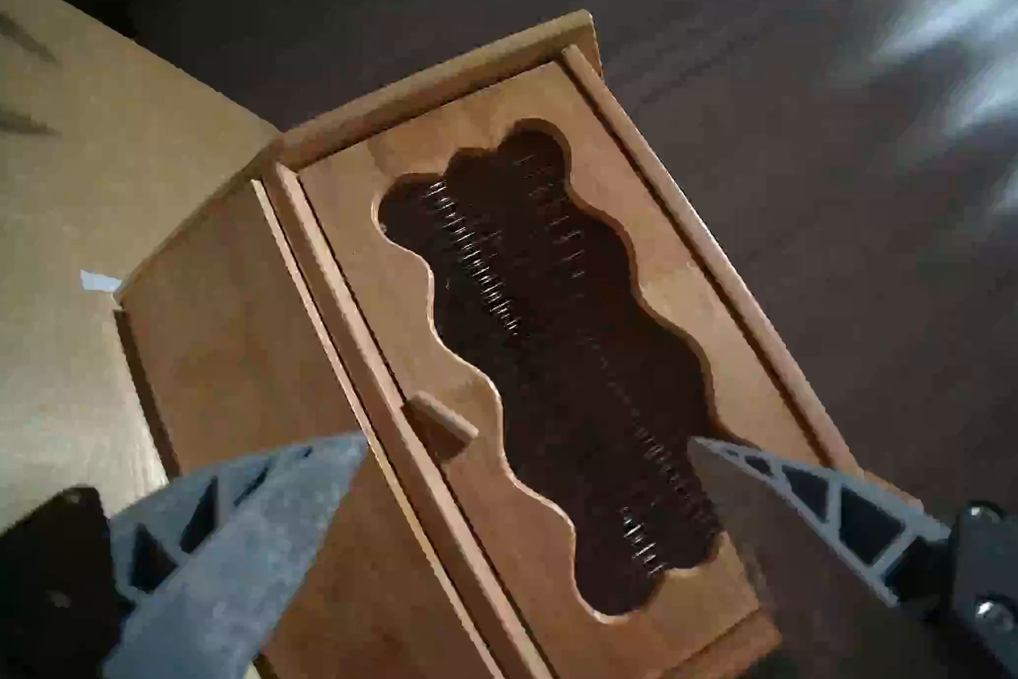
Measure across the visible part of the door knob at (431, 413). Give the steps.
Actual size ≈ 4.1 cm
Edges: (415, 393), (461, 452)
Size in the image = sqrt((461 - 415)^2 + (452 - 393)^2) = 75 px
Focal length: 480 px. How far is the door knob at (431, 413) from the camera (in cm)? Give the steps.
Distance = focal length * actual size / size in the image = 480 * 4.1 / 75 = 26.2 cm
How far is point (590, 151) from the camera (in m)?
0.320
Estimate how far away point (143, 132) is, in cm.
42.2
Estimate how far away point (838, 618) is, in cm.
6.0
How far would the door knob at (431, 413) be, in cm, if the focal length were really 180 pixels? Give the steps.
Distance = focal length * actual size / size in the image = 180 * 4.1 / 75 = 9.8 cm
